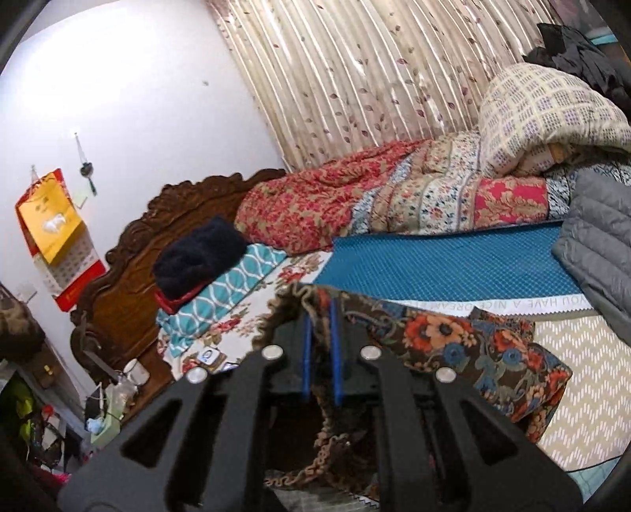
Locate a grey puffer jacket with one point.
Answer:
(599, 244)

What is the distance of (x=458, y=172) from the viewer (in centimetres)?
74.9

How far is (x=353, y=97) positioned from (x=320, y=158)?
506 mm

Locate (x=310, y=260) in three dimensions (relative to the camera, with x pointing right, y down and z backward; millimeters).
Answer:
(-35, 35, -1022)

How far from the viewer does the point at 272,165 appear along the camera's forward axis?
1.724 metres

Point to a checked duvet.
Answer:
(544, 114)

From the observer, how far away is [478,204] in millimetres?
578

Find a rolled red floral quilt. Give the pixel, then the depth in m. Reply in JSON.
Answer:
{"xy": [315, 205], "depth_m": 1.081}

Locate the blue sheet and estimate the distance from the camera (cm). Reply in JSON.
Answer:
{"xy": [441, 259], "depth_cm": 60.2}

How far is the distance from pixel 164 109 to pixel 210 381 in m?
1.739

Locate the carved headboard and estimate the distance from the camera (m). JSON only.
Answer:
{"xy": [130, 284], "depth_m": 0.985}

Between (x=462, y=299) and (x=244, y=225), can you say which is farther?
(x=244, y=225)

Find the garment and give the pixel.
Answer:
(473, 354)

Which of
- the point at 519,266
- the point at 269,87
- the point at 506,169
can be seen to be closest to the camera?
the point at 519,266

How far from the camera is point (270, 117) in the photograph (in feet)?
5.280

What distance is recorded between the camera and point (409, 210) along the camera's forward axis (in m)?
0.749

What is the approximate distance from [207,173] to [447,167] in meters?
1.363

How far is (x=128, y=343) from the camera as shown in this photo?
37.03 inches

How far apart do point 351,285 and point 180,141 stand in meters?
1.370

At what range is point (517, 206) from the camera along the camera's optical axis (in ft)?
1.608

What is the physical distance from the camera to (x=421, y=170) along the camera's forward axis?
2.965 ft

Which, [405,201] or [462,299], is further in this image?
[405,201]

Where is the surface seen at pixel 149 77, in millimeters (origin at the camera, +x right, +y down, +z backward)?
(-1148, -1181, -1008)
